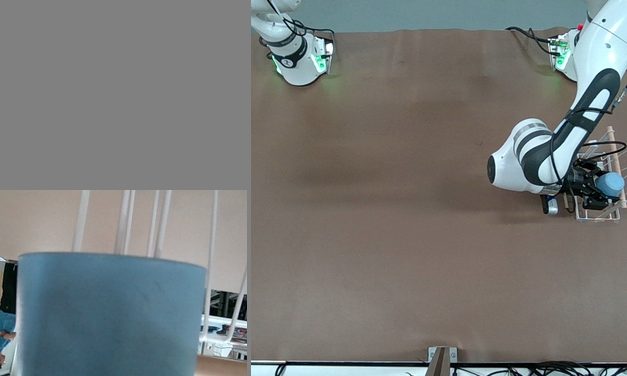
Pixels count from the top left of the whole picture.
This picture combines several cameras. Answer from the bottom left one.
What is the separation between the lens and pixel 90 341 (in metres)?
0.098

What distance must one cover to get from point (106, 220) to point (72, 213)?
0.051 meters

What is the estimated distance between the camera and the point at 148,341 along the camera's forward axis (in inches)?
3.97

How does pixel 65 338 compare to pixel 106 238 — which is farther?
pixel 106 238

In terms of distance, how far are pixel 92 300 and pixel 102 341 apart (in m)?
0.013

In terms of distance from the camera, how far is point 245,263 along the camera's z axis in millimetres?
563

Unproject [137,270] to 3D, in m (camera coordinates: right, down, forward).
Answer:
(0.004, -0.004, 0.097)

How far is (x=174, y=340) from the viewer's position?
10.6cm

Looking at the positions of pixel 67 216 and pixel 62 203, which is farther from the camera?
pixel 67 216

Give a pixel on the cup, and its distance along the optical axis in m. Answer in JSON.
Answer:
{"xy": [108, 371], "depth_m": 0.099}

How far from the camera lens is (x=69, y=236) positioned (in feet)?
1.878

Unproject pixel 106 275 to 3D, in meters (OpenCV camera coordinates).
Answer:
(-0.005, -0.002, 0.096)

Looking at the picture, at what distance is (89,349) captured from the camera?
0.324 ft

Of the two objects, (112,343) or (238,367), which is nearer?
(112,343)

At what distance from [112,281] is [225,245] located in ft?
1.396

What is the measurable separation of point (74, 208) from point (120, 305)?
0.359 metres

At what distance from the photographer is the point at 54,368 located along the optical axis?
10.2cm

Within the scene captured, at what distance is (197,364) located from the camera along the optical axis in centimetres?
17.4
